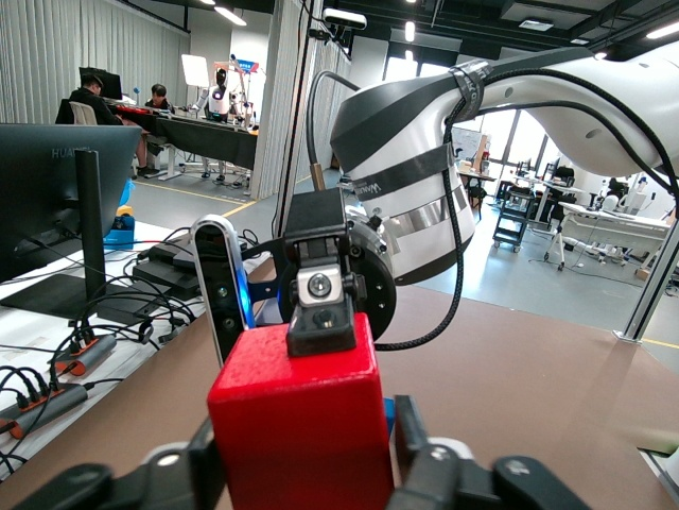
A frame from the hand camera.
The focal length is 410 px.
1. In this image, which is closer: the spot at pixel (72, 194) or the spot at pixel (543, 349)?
the spot at pixel (72, 194)
